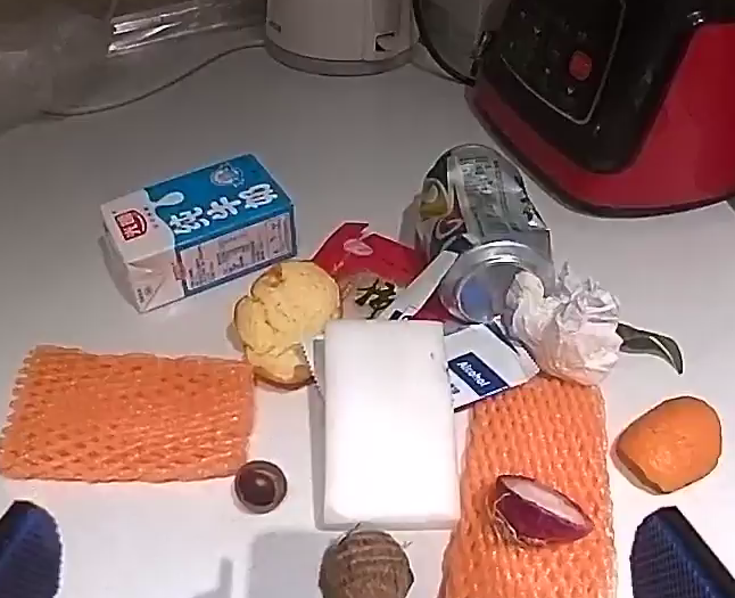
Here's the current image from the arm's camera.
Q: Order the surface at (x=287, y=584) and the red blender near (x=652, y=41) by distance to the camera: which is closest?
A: Pretty sure it's the surface at (x=287, y=584).
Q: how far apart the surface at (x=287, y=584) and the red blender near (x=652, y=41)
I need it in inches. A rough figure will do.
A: roughly 15 inches
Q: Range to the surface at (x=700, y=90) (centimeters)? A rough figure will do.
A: It's about 43 centimeters away.
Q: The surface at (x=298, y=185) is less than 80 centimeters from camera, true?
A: Yes
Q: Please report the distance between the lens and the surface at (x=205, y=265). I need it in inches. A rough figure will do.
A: Roughly 16 inches from the viewpoint.
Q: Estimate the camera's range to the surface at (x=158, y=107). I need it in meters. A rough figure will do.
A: Somewhere near 0.57 meters.
